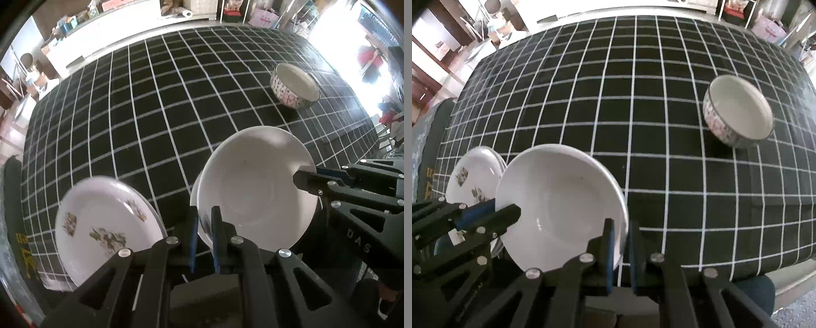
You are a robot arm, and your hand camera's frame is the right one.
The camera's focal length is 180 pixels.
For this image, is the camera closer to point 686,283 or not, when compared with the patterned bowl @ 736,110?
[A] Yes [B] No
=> A
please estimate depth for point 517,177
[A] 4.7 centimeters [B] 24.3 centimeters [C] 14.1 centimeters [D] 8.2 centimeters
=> C
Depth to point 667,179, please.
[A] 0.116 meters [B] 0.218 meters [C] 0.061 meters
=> B
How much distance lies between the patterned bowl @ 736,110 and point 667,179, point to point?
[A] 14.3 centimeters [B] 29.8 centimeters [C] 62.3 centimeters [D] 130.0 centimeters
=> A
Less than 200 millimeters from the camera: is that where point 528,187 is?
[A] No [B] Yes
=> B
